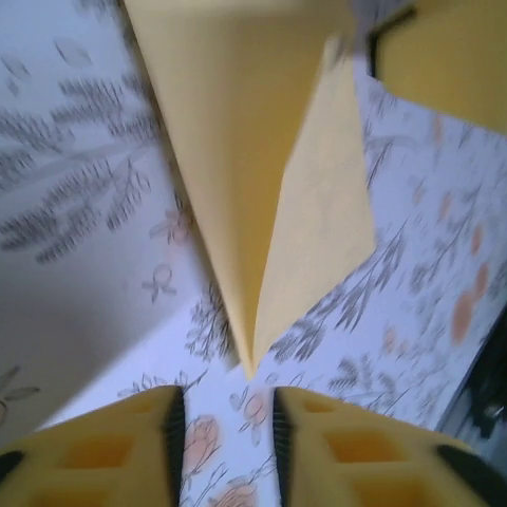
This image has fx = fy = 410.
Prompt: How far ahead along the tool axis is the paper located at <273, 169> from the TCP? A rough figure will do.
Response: 67 millimetres.

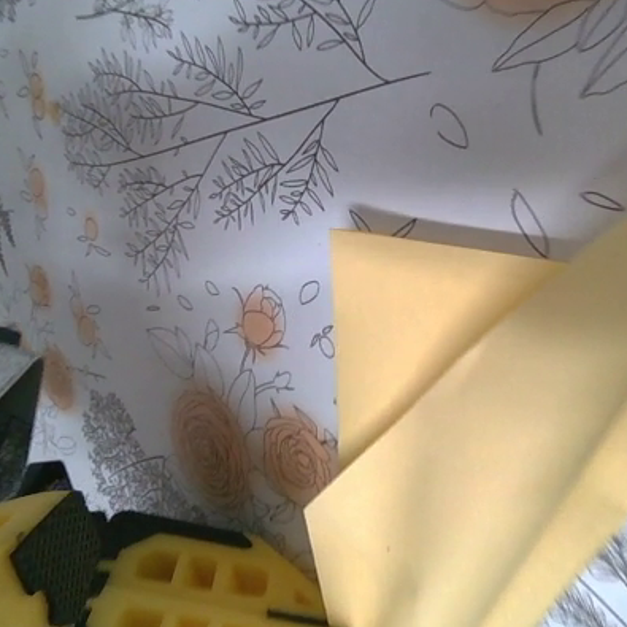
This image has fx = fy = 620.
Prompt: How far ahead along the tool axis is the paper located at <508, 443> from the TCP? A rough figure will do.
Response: 21 millimetres.

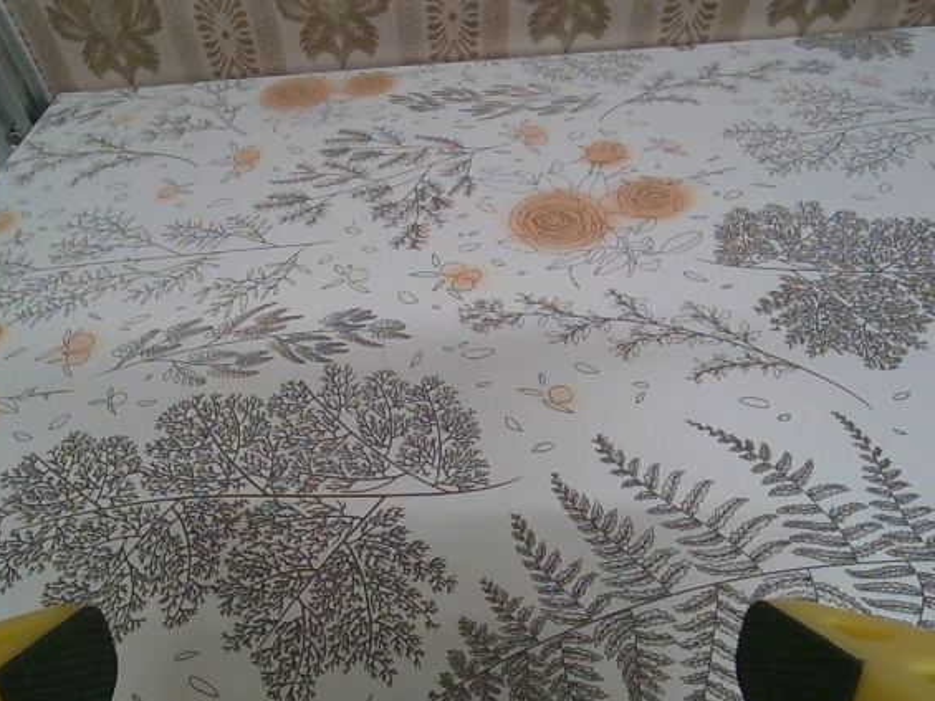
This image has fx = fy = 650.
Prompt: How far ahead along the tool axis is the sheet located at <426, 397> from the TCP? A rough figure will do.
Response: 121 millimetres.

